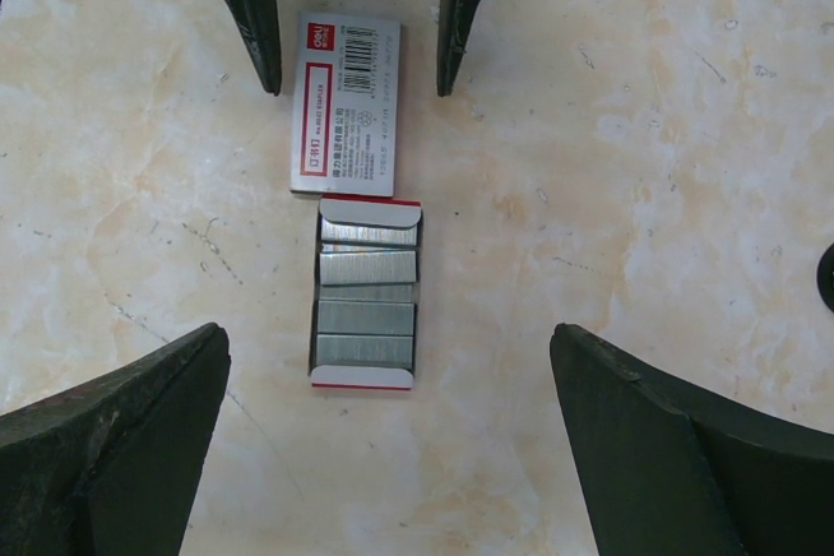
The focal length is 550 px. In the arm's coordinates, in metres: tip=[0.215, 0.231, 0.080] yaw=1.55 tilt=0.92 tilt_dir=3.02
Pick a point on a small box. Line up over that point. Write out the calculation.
Small box: pixel (348, 46)
Spot straight below the gripper: (373, 322)
Gap right in the image ≈ -0.011 m
Gap up in the image ≈ 0.104 m
Image right, in the arm's axes = (cos(yaw), sin(yaw)) = (cos(1.55), sin(1.55)) = (0.021, 1.000)
Image up, in the arm's axes = (-sin(yaw), cos(yaw)) = (-1.000, 0.021)
Move = gap right × image right + gap up × image up = -0.011 × (0.021, 1.000) + 0.104 × (-1.000, 0.021) = (-0.104, -0.009) m
Target = tip + move = (0.215, 0.231) + (-0.104, -0.009) = (0.111, 0.222) m
Length of the move = √((-0.104)² + (-0.009)²) = 0.104 m
Lined up before moving (within 0.02 m)? 0.104 ≥ 0.02, so no
